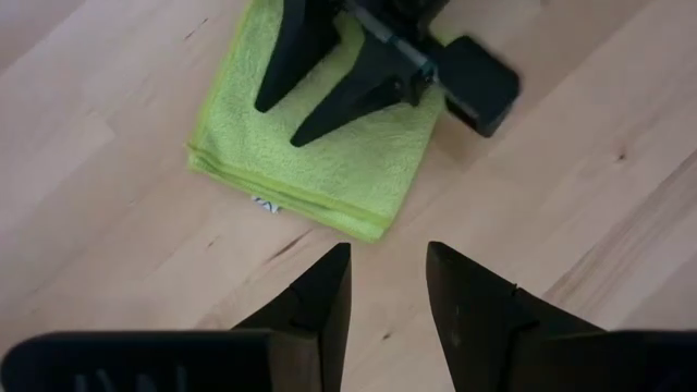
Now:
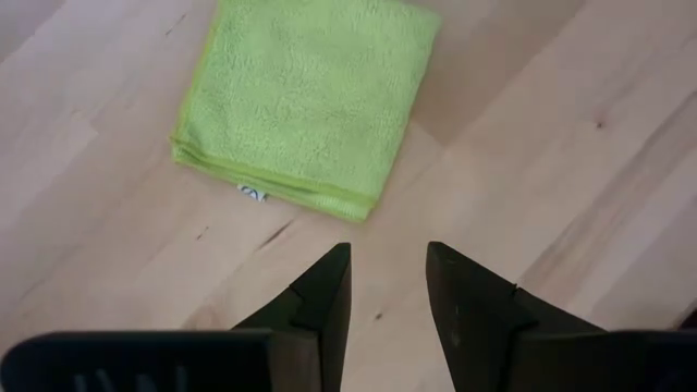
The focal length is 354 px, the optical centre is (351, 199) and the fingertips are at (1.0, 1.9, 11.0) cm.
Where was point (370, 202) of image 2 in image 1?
[385, 222]
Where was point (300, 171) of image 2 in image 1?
[316, 186]
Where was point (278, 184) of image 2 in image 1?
[293, 198]
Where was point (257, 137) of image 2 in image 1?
[275, 149]
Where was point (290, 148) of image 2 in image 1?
[307, 163]
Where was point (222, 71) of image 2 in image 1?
[243, 79]
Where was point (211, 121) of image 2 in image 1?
[229, 129]
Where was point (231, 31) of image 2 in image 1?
[254, 38]
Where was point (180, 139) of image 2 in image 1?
[197, 147]
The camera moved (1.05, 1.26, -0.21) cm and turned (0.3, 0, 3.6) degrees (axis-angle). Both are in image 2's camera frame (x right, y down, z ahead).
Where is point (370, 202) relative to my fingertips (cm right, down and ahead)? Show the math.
Same point in image 1: (385, 222)
Lens distortion: small
With the camera's turn undone = (385, 222) rotated by (-0.3, 0, -3.6) degrees = (386, 222)
Parallax in y = 222 - 202 = 20 px
Pixels from centre = 222 - 199 = 23 px
Depth = (focal length · move down - pixels from centre · move ahead) / parallax = (354 · 1.26 - 23 · (-0.21)) / 20 = (446.04 - (-4.83)) / 20 = 450.87 / 20 = 22.5 cm
Right of the camera = (x - centre x) · depth / focal length = (370 - 351) · 22.5 / 354 = 1.2 cm
Down from the camera = (y - centre y) · depth / focal length = (202 - 199) · 22.5 / 354 = 0.2 cm
Offset = (right, down, depth) - fingertips = (1.2, 0.2, 22.5) - (1.0, 1.9, 11.0) = (0.2, -1.7, 11.5) cm
If I closed now, would that point be between the fingertips? no
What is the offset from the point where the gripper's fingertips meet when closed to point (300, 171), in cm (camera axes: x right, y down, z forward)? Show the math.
Same point in image 1: (316, 186)
Lens distortion: small
With the camera's turn undone = (316, 186) rotated by (-0.3, 0, -3.6) degrees = (315, 190)
Parallax in y = 190 - 171 = 19 px
Pixels from centre = 190 - 199 = -9 px
Depth = (focal length · move down - pixels from centre · move ahead) / parallax = (354 · 1.26 - (-9) · (-0.21)) / 19 = (446.04 - 1.89) / 19 = 444.15 / 19 = 23.4 cm
Right of the camera = (x - centre x) · depth / focal length = (300 - 351) · 23.4 / 354 = -3.4 cm
Down from the camera = (y - centre y) · depth / focal length = (171 - 199) · 23.4 / 354 = -1.9 cm
Offset = (right, down, depth) - fingertips = (-3.4, -1.9, 23.4) - (1.0, 1.9, 11.0) = (-4.4, -3.8, 12.4) cm
If I closed now, would that point be between the fingertips? no
